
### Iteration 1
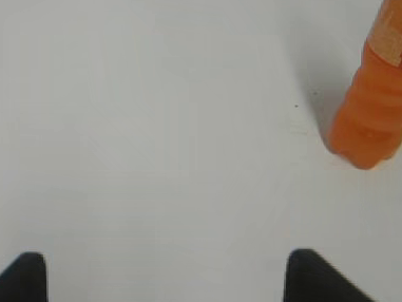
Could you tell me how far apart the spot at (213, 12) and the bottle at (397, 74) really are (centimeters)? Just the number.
25.6


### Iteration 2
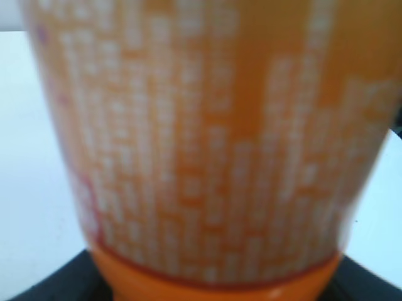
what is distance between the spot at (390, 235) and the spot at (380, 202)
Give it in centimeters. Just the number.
3.0

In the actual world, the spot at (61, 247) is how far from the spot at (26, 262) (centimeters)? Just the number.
1.8

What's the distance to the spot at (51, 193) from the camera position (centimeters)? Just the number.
20.5

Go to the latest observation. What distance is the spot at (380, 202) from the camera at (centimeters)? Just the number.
22.6


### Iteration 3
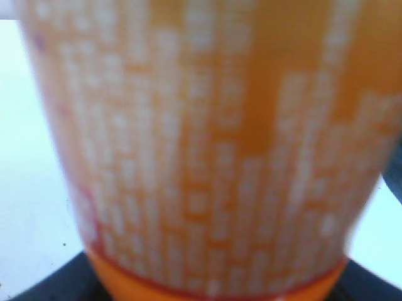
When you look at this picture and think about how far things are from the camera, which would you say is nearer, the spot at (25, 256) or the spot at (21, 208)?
spot at (25, 256)

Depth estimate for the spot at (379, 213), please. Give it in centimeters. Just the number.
19.0


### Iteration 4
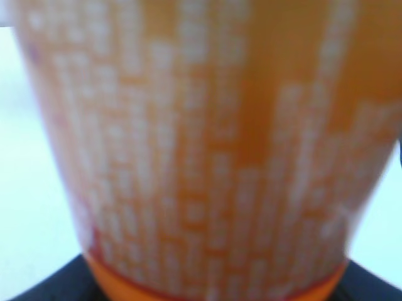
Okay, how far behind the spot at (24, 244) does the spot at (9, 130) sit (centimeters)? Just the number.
8.9

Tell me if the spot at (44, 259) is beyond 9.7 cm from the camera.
Yes

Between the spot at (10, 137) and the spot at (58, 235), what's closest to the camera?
spot at (58, 235)

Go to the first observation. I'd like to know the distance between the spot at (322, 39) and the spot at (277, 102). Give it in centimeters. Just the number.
12.0

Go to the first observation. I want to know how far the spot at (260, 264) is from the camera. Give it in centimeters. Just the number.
39.8

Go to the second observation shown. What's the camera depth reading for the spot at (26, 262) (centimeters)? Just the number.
16.8

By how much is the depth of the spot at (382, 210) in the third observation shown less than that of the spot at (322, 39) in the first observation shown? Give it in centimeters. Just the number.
39.3

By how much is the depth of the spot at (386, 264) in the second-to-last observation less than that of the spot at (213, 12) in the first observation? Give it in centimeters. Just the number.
44.4

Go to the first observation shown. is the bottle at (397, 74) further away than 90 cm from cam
No

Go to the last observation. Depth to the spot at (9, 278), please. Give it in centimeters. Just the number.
16.8

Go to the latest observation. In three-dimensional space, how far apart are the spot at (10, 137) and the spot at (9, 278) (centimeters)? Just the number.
13.9

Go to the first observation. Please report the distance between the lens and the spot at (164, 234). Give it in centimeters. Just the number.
40.8

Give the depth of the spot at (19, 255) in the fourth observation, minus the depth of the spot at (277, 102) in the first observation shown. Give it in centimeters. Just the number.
-33.4

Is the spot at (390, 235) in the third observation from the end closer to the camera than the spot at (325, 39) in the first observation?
Yes

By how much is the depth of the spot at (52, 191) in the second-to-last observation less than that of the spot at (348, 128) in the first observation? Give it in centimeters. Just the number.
27.3

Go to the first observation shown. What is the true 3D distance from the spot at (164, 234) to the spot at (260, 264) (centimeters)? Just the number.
7.6

